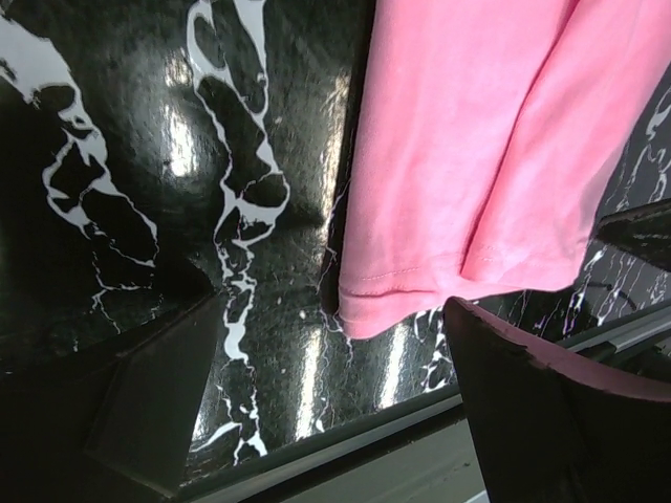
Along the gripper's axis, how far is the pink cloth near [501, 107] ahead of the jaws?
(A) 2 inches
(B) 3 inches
B
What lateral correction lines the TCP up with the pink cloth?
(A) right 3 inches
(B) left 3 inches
A
